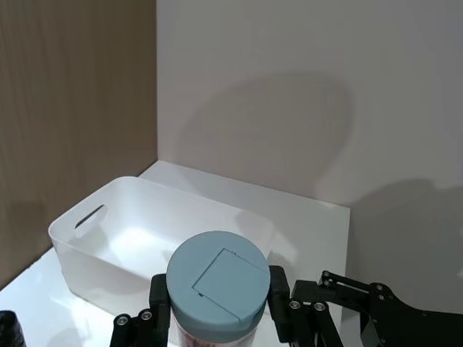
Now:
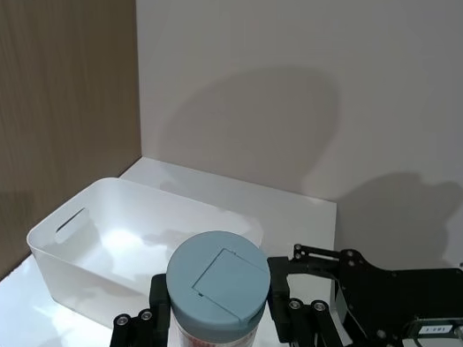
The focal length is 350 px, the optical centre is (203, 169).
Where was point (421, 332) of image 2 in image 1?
moved
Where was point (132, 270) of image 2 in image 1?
[148, 267]
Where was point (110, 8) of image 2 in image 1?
[133, 14]
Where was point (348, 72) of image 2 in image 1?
[363, 78]
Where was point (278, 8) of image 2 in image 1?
[295, 15]
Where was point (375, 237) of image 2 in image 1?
[390, 244]
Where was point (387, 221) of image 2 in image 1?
[402, 228]
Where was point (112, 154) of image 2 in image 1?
[130, 156]
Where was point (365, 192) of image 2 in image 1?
[380, 198]
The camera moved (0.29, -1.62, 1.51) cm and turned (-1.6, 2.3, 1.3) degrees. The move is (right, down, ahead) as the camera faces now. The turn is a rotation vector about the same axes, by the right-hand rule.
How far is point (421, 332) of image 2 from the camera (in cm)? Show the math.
Same point in image 1: it moved, so can't triangulate
Depth by eye ≈ 24.2 cm
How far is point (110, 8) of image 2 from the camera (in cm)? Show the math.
Same point in image 1: (133, 14)
Lens distortion: small
With the camera's turn undone = (133, 14) rotated by (1.6, -2.3, -1.3) degrees = (114, 3)
Disparity in y = 3 − 8 = -5 px, too small to triangulate
Depth by eye ≈ 65.5 cm
